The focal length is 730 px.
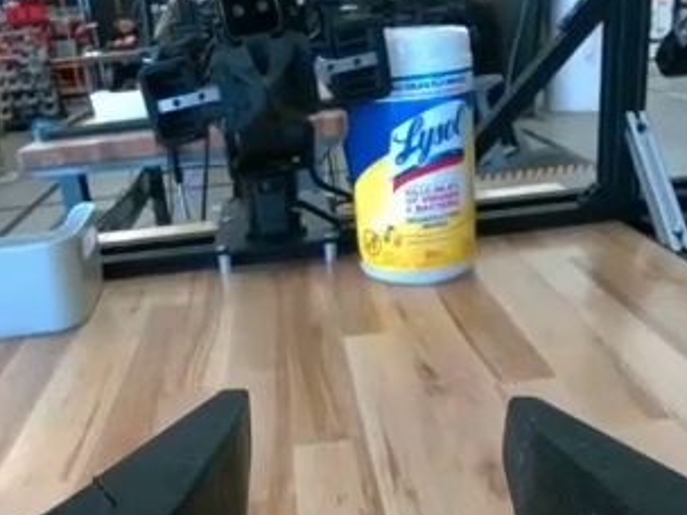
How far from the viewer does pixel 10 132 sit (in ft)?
14.734

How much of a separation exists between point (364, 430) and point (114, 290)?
36.3cm

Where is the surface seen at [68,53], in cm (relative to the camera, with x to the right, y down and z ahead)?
(-164.0, -121.4, 439.9)

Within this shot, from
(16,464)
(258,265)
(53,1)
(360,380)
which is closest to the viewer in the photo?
(16,464)

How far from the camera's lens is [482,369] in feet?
1.614

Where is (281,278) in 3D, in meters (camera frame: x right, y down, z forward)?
(-0.059, 0.021, 0.686)

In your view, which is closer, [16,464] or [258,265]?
[16,464]

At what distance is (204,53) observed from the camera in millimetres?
565

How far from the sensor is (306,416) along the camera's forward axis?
45.6 cm

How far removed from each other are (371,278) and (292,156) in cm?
15.5

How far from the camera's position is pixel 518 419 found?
3.93 inches

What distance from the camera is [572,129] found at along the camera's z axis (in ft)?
3.397

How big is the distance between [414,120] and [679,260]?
0.260 metres

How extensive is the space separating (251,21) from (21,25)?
14.237 feet

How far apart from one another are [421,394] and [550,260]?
25.3cm

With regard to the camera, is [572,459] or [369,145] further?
[369,145]

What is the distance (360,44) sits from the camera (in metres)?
0.575

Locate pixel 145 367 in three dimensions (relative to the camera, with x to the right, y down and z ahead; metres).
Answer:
(-0.149, 0.083, 0.543)

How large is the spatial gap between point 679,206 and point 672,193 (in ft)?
0.050

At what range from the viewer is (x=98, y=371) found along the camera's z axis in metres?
0.542

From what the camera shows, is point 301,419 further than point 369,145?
No

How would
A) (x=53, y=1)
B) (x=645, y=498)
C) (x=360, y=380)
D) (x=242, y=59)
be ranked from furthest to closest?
(x=53, y=1) → (x=242, y=59) → (x=360, y=380) → (x=645, y=498)

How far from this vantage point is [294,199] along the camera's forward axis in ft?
2.474
